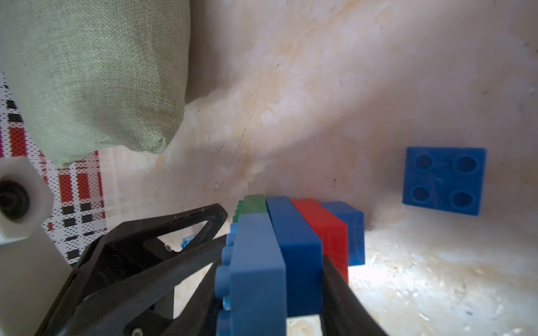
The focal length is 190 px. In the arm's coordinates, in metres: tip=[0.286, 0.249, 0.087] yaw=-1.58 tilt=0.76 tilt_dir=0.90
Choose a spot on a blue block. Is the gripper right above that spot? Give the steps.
Blue block: at (297, 241)
Spot straight below the gripper: (327, 228)
Offset right in the picture ≈ 0.016 m (as if seen from straight overhead; perspective puts the point's pixel left of the landing spot)
Offset up in the picture ≈ 0.020 m (as if seen from straight overhead; perspective puts the point's pixel below the landing spot)
Picture right, in the arm's axes = (cos(yaw), sin(yaw)) = (cos(-1.58), sin(-1.58)) = (-0.009, -1.000)
Picture up, in the arm's axes = (-sin(yaw), cos(yaw)) = (1.000, -0.009)
Move = offset right × picture right + offset up × picture up = 0.016 × (-0.009, -1.000) + 0.020 × (1.000, -0.009) = (0.020, -0.016) m
Target = tip + move = (0.286, 0.249) + (0.020, -0.016) = (0.306, 0.233) m
Distance to move = √(0.020² + (-0.016)²) = 0.026 m
Lined up (within 0.02 m)? 0.026 ≥ 0.02, so no
